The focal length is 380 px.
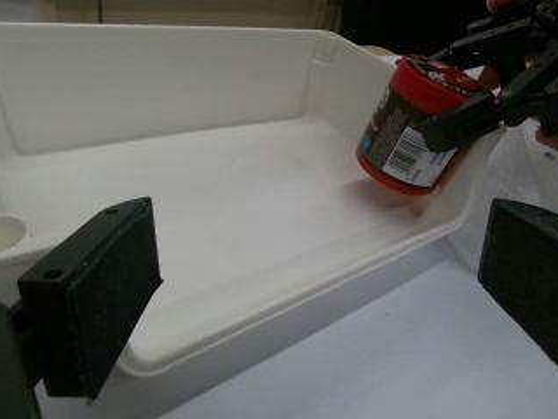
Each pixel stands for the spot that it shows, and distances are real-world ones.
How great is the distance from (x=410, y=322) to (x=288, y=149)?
0.582 feet

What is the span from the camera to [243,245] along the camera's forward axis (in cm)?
23.4

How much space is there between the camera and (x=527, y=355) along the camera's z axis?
0.21 metres

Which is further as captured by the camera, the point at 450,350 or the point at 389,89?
the point at 389,89

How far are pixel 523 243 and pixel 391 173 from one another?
167 millimetres

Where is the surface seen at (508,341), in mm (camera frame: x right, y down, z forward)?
(132, 76, 216)

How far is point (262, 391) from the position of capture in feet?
0.56

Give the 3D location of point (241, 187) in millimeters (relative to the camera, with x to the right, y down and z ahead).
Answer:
(-27, -16, 277)

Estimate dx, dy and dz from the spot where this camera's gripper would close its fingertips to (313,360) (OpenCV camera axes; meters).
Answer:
(0.007, 0.067, 0.074)

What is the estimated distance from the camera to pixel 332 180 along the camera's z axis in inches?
12.03

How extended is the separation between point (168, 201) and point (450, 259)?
0.20 meters

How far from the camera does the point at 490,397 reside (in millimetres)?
188

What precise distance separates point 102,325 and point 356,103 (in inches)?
12.38

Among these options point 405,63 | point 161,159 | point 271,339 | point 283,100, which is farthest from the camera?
point 283,100

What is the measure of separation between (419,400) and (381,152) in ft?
0.48

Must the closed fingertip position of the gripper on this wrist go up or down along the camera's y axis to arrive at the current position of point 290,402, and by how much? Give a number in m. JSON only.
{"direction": "down", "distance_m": 0.079}

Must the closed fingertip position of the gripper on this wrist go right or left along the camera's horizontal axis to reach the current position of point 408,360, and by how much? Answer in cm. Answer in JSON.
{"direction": "right", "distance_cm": 5.8}

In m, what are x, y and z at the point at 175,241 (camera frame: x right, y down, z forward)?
(-0.061, 0.019, 0.224)

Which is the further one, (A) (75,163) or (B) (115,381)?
(A) (75,163)

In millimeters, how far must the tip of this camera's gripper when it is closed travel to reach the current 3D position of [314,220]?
151

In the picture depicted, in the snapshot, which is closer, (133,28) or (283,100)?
(133,28)

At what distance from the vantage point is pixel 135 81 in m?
0.28

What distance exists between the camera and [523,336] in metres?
0.22

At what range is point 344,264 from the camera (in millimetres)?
236

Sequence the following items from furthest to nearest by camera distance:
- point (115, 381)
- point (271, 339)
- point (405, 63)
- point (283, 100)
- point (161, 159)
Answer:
point (283, 100), point (161, 159), point (405, 63), point (271, 339), point (115, 381)

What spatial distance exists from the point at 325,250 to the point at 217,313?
0.08m

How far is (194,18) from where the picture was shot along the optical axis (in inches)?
61.79
